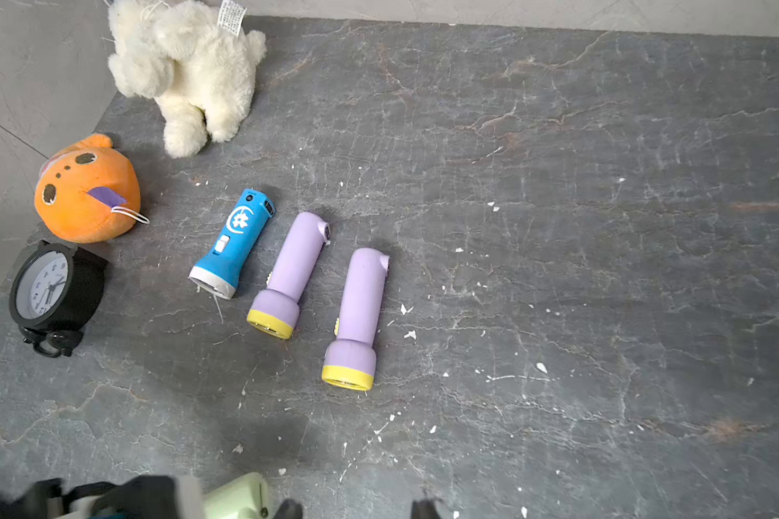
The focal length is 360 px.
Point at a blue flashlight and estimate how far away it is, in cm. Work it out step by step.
Position in the image: (214, 275)
Opposite edges: (207, 289), (268, 198)
Apparent size = sqrt((268 - 207)**2 + (289 - 198)**2) = 110 px
Actual size ~ 11.3 cm
Distance = focal length * actual size / apparent size = 360 * 11.3 / 110 = 37.0 cm
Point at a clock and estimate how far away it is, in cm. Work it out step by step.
Position in the image: (55, 294)
Opposite edges: (31, 343), (77, 248)
Apparent size = sqrt((77 - 31)**2 + (343 - 248)**2) = 106 px
Actual size ~ 13.3 cm
Distance = focal length * actual size / apparent size = 360 * 13.3 / 106 = 45.2 cm
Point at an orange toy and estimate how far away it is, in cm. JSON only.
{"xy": [87, 189], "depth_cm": 39.8}
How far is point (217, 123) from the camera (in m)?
0.455
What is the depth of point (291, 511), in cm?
9.0
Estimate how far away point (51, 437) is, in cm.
41.3
